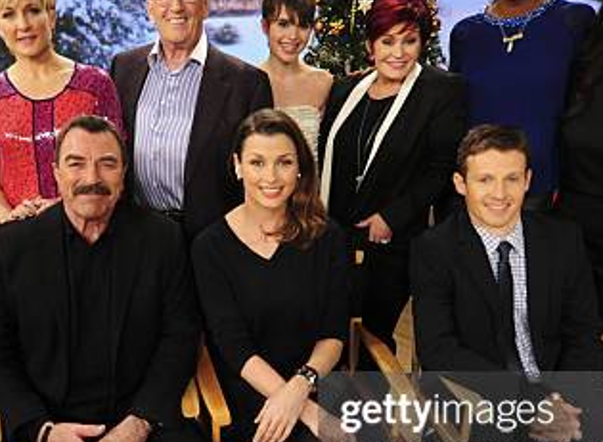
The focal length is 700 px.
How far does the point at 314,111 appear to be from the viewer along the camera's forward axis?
123 inches

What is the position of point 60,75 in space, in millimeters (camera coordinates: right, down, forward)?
(-855, -515, 2445)

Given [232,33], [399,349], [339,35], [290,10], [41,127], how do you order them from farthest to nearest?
[232,33]
[339,35]
[399,349]
[290,10]
[41,127]

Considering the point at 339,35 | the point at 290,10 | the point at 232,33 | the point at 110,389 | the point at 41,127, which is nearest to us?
the point at 110,389

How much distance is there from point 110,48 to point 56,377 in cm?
549

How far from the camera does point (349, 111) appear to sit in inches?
105

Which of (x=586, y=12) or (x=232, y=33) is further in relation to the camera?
(x=232, y=33)

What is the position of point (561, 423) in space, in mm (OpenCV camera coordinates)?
(741, 588, 2079)

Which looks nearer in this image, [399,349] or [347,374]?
[347,374]

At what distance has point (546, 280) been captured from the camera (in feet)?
7.21

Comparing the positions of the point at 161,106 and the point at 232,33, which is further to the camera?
the point at 232,33

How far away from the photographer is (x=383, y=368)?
2205 mm

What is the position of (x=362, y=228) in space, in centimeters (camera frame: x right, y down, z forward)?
(22, 3, 263)

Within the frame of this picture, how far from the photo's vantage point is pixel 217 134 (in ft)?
8.32

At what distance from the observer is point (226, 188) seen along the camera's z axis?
2607 millimetres

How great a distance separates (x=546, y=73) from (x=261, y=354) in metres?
1.32

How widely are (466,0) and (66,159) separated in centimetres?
623

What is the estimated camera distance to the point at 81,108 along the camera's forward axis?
7.97ft

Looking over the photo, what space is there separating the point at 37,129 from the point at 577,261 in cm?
180

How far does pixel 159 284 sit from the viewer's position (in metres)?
2.10

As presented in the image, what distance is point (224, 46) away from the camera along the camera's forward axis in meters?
7.31

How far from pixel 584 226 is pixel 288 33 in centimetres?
148

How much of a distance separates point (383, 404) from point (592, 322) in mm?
678
